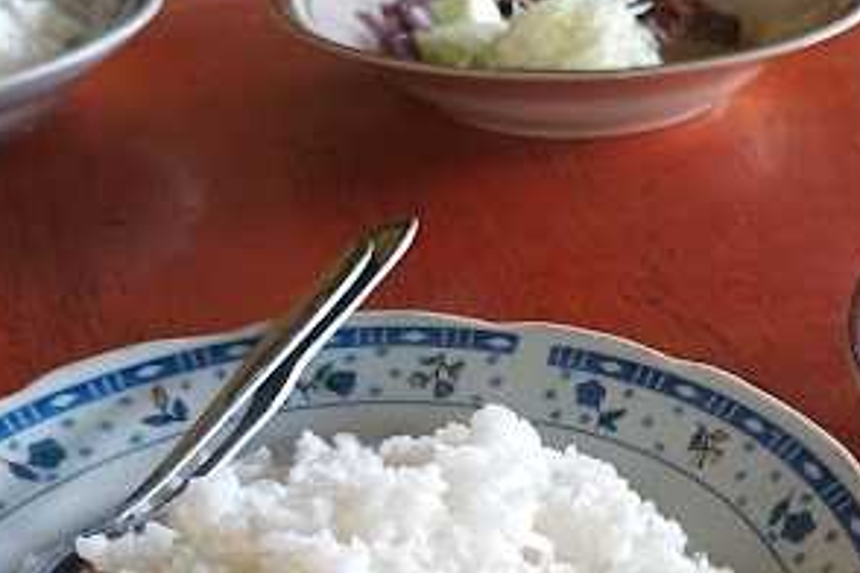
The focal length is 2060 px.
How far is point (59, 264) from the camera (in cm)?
64.2
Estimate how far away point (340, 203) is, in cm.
67.8
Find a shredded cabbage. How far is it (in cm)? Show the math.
Position in the image: (566, 27)
Opposite edges: (425, 57), (645, 7)
Size in the image = √((645 - 425)² + (57 - 7)²) = 226 px
Actual size ≈ 7.7 cm
Distance = focal length × actual size / size in the image = 2060 × 7.7 / 226 = 70.2 cm
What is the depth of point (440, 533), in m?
0.45
